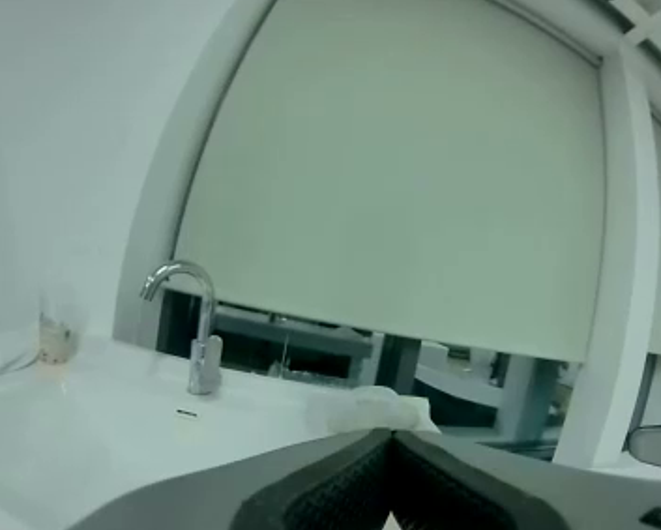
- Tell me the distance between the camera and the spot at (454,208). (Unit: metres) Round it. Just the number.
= 0.84
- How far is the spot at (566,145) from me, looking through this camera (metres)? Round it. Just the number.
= 0.88
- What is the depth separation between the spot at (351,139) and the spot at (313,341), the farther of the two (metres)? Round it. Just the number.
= 0.54
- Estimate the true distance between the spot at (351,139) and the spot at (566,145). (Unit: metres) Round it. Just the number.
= 0.91
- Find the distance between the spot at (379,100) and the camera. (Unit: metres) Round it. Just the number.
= 0.85
